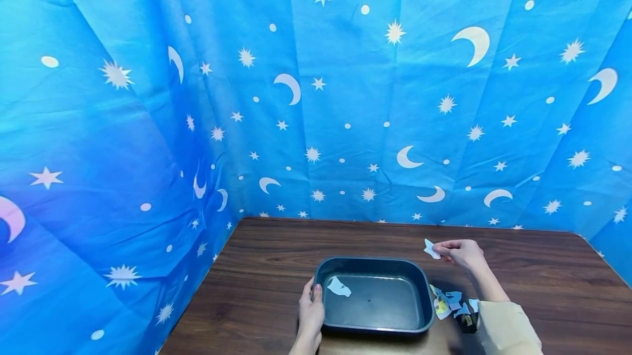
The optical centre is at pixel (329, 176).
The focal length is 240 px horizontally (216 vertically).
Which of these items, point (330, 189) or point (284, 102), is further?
point (330, 189)

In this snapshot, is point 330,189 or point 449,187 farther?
point 330,189

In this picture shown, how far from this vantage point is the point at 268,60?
51.4 centimetres

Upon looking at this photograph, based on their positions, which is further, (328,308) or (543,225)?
(543,225)

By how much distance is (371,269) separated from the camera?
1.969 ft

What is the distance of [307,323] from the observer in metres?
0.43

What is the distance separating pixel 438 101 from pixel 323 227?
1.625 feet

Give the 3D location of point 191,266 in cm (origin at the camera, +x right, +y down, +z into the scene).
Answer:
(-30.3, 22.0, 53.3)

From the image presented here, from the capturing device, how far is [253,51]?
0.51m

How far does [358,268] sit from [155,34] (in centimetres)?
65.2

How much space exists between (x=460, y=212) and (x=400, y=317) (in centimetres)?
34.9

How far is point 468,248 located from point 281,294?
1.405 feet

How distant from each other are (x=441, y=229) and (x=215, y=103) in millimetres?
713

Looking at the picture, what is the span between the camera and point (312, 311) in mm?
456

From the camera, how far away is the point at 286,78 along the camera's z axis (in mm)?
529

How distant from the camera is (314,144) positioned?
2.016 ft

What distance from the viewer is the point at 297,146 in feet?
2.04

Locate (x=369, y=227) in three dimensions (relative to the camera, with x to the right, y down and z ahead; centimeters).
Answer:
(12.2, 17.1, 74.1)

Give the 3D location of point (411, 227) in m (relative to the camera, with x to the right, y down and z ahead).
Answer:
(0.248, 0.172, 0.739)

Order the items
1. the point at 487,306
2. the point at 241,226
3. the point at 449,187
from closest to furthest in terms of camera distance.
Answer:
the point at 487,306 → the point at 449,187 → the point at 241,226

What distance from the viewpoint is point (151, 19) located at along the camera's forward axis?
36.3cm

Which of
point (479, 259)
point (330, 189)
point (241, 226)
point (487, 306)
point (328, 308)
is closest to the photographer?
point (487, 306)

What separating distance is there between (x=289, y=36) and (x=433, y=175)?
0.47m
